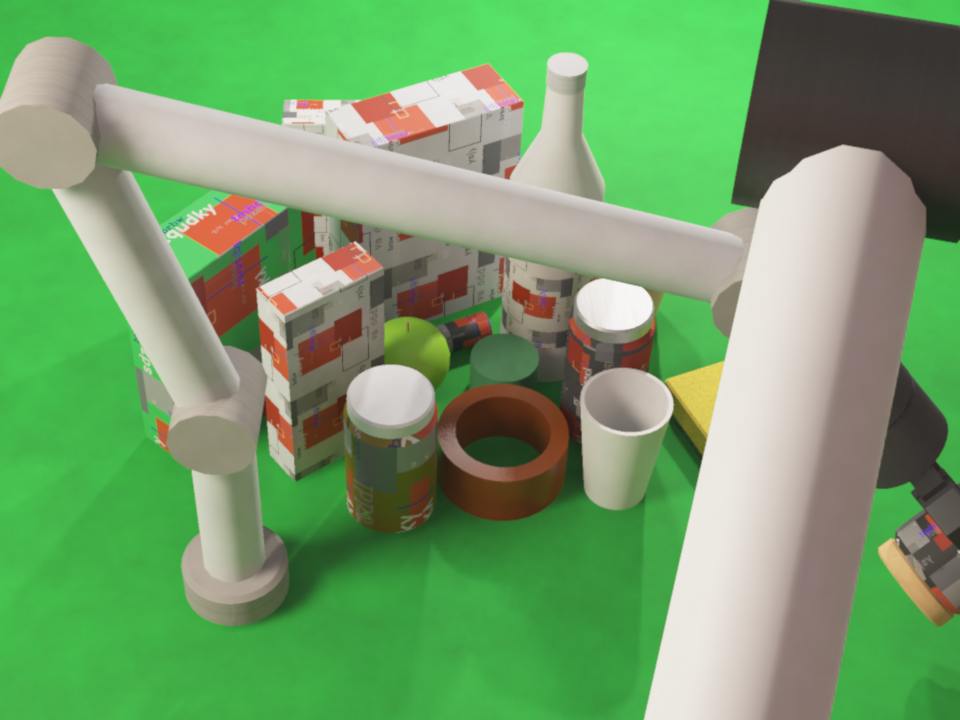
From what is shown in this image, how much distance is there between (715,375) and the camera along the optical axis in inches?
55.06

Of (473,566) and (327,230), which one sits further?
(327,230)

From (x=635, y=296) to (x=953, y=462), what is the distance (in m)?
0.310

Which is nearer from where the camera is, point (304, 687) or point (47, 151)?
point (47, 151)

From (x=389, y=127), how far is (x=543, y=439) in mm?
279

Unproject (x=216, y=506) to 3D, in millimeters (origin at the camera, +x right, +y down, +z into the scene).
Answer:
(-184, 102, 1164)

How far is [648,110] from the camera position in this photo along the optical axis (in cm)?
170.8

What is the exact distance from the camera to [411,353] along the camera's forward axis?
1363mm

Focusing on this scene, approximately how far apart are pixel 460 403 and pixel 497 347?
0.070 metres

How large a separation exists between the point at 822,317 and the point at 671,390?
0.832 metres

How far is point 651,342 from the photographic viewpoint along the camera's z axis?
4.302 ft

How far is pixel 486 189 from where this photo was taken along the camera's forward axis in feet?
3.279

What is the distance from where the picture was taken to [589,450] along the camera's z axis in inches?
50.92

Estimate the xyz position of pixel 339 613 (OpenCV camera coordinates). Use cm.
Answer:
(-10.5, 19.0, 125.2)

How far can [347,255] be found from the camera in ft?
4.122

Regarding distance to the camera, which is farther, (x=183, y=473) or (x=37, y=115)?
(x=183, y=473)

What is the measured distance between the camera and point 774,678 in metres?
0.527

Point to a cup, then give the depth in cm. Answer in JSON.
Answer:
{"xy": [617, 453], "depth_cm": 127.3}
